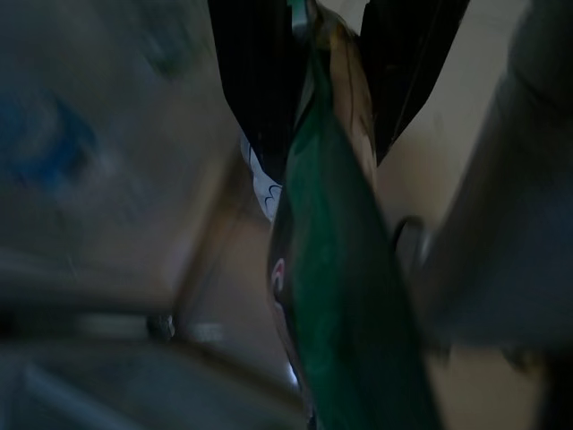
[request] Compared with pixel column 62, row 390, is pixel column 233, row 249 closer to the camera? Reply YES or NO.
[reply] NO.
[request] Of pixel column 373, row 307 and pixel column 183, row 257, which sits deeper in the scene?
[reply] Pixel column 183, row 257.
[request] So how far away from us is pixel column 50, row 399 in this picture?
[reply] 28.4 cm.
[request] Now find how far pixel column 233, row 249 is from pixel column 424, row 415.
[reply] 61.8 cm.
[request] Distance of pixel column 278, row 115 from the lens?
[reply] 7.1 cm.
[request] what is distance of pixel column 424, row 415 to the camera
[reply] 5.3 cm.
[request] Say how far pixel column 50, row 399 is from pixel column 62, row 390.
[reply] 1.3 cm.
